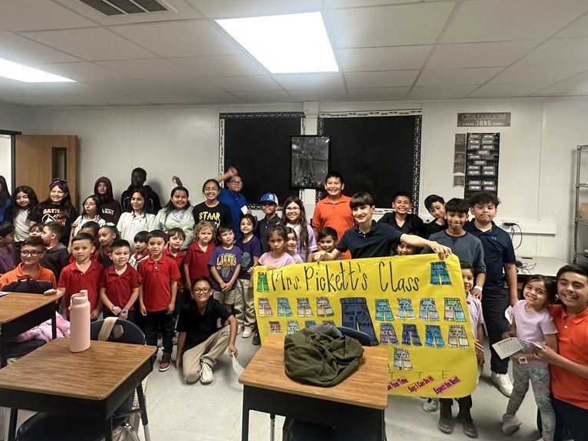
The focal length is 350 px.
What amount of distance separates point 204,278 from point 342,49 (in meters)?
2.20

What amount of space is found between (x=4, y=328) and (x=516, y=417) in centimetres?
336

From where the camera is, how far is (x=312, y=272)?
255 centimetres

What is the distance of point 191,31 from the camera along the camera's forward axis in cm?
209

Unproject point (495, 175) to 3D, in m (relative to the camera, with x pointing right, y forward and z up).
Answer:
(2.53, 4.38, 0.61)

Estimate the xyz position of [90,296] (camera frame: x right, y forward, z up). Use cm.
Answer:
(-167, 291, -59)

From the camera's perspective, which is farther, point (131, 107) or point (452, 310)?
point (131, 107)

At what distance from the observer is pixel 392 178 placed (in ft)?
15.2

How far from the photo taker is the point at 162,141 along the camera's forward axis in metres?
5.11

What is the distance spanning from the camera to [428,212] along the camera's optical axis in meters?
4.45

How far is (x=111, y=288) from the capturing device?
9.89 ft

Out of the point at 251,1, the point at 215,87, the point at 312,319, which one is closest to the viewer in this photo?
the point at 251,1

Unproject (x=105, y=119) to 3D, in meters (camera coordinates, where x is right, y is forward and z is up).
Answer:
(-2.94, 5.20, 1.61)

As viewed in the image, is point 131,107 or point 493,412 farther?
point 131,107

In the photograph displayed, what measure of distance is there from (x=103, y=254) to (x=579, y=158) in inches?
215

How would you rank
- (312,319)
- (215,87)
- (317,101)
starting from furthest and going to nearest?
1. (317,101)
2. (215,87)
3. (312,319)

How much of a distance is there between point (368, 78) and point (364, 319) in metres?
2.24

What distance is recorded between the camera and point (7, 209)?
4.23 meters

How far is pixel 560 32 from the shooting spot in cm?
208

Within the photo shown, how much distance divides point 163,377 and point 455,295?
2352 mm

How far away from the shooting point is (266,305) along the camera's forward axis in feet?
8.63

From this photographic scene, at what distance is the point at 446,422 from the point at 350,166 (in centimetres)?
303

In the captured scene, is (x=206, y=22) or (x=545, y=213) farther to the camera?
(x=545, y=213)
